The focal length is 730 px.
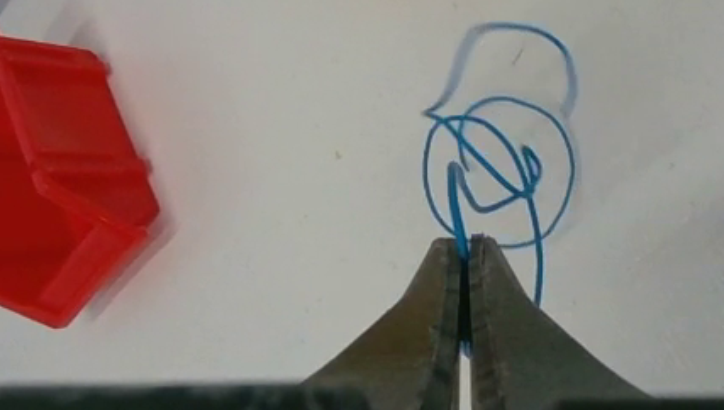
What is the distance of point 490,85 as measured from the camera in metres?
0.354

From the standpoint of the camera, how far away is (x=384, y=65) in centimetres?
39.8

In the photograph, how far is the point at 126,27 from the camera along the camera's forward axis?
1.812 feet

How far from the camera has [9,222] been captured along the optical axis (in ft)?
1.841

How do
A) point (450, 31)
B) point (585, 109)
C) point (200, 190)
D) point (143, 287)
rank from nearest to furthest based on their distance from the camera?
point (585, 109) → point (450, 31) → point (200, 190) → point (143, 287)

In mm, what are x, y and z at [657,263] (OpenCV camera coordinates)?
(127, 25, 301)

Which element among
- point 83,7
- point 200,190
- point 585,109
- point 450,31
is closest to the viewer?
point 585,109

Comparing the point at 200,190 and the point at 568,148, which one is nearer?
the point at 568,148

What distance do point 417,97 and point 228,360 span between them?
0.699 ft

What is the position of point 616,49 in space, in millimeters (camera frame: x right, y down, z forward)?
(114, -69, 311)

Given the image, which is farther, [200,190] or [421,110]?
[200,190]

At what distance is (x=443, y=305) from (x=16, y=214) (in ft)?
1.738

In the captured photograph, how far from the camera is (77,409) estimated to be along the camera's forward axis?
3.6cm

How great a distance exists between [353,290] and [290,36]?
15.6 centimetres

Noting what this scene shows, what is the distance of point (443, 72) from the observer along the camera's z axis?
14.65 inches

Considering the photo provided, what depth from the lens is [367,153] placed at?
406mm

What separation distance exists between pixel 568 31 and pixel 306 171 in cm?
17.9

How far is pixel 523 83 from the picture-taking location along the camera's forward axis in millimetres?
342

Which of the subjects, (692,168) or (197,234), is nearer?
(692,168)

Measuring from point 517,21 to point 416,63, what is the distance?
2.47 inches

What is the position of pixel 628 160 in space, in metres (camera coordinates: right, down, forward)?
(0.117, -0.020, 0.309)

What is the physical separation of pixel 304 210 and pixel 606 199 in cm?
18.6

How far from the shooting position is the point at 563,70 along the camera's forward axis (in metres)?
0.328
